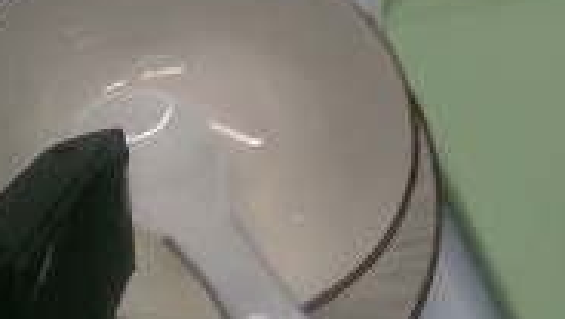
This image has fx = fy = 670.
**Question:** Locate a bowl and estimate the distance from the camera (millimeters). If it isn't there, say "n/a".
**Answer:** (293,65), 199 mm

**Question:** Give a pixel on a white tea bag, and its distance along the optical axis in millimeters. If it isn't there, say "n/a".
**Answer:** n/a

